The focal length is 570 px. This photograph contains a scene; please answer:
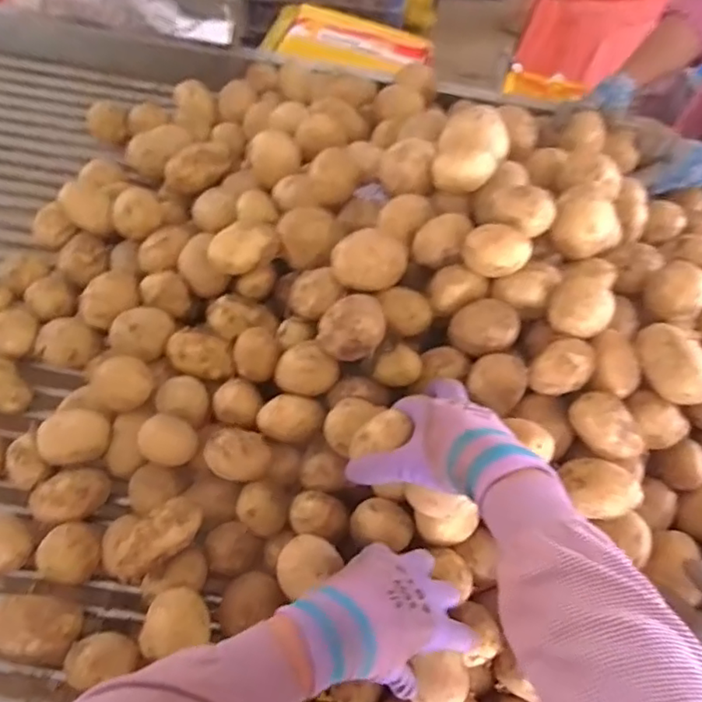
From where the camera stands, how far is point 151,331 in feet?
1.97

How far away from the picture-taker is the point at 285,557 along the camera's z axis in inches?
19.05

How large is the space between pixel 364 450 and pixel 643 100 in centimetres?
203.6

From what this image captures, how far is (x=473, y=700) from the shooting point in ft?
1.57

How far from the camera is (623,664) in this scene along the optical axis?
10.86 inches

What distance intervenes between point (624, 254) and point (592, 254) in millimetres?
48

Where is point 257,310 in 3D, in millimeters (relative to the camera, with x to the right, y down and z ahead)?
(-105, -38, 634)

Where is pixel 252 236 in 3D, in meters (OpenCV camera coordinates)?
(-0.105, -0.113, 0.611)

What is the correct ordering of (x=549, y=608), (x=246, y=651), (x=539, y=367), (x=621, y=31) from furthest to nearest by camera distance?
(x=621, y=31)
(x=539, y=367)
(x=246, y=651)
(x=549, y=608)

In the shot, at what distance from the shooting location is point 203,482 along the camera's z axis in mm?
566

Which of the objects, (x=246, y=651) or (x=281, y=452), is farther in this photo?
(x=281, y=452)

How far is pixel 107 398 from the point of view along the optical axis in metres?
0.55

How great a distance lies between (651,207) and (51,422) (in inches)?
27.86

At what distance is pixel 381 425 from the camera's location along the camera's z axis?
1.580ft

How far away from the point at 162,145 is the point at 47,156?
0.52 metres

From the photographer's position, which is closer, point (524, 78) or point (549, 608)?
point (549, 608)

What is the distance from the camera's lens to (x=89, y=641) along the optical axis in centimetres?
45.9

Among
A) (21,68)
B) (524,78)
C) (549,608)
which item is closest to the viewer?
(549,608)

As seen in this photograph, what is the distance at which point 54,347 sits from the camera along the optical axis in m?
0.62

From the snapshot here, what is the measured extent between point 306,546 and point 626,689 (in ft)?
0.92

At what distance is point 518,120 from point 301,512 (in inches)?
21.20

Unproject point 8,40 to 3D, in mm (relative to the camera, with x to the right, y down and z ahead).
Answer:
(-568, -498, 983)
